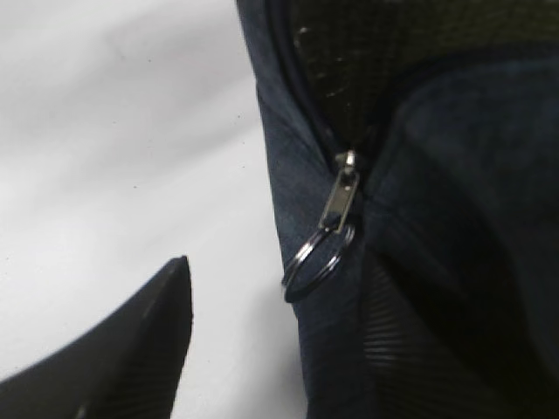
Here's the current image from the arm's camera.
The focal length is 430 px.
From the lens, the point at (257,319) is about 19 centimetres away.
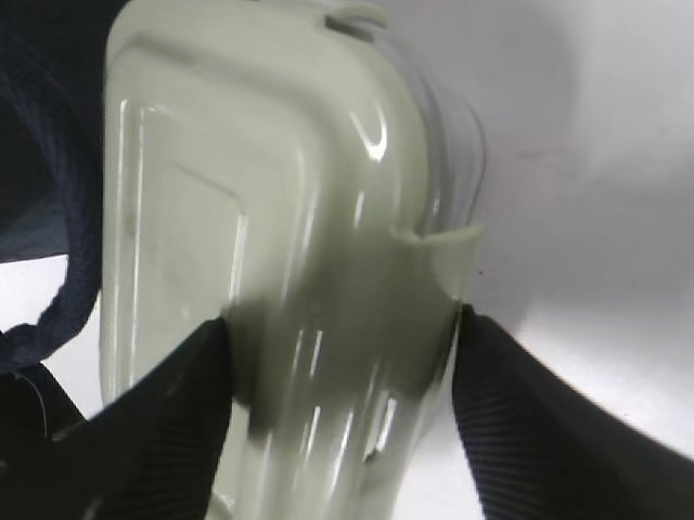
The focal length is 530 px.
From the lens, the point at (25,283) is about 37 centimetres away.
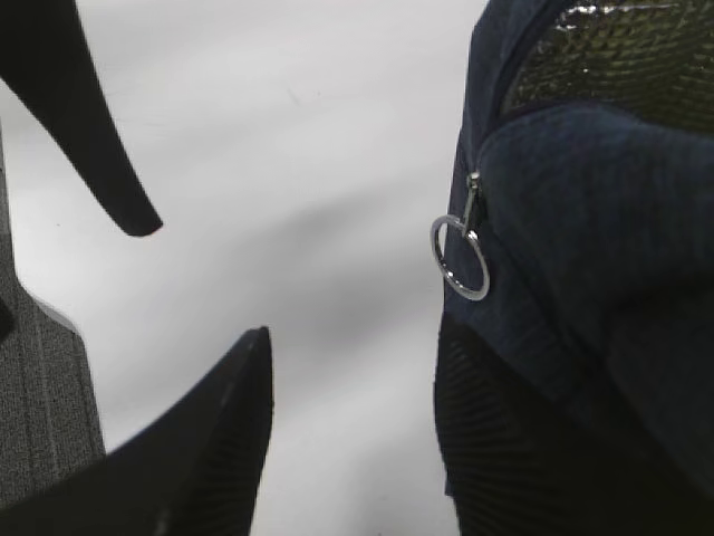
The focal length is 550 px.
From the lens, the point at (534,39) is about 14 centimetres away.
